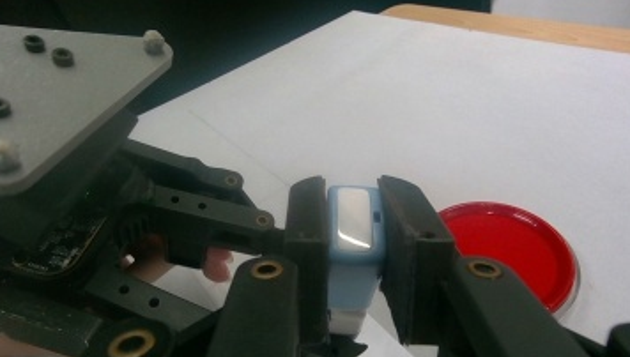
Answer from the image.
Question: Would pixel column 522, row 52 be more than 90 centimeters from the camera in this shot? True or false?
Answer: false

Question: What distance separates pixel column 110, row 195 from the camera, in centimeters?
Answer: 12.8 centimeters

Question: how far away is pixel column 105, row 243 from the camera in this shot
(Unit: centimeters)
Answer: 12.5 centimeters

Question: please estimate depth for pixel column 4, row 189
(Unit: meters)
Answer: 0.072 meters

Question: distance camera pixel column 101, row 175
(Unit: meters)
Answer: 0.131 meters

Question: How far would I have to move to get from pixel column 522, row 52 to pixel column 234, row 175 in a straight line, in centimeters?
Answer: 33.7 centimeters

